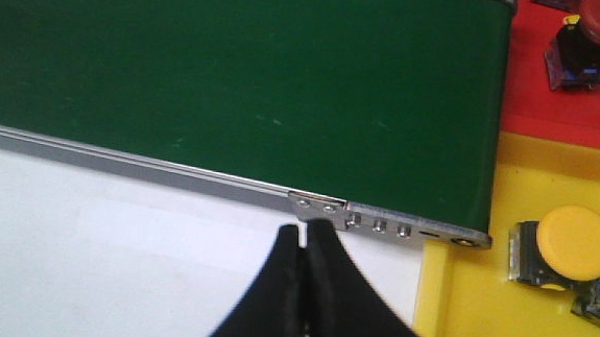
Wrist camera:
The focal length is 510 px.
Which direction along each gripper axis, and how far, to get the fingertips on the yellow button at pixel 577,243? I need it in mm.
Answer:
Right: 135 mm, then down: 75 mm, then forward: 119 mm
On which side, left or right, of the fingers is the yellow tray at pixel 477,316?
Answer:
Right
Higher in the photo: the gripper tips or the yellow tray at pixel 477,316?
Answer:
The gripper tips
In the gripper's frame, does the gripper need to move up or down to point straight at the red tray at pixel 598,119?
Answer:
Down
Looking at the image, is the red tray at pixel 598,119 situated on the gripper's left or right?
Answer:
Right
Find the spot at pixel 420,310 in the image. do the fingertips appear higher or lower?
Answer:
Higher
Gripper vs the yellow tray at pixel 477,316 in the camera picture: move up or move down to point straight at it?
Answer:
Down
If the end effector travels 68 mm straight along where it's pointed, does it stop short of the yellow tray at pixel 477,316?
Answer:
Yes
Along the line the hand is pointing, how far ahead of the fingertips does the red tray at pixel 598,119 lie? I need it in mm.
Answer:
237 mm
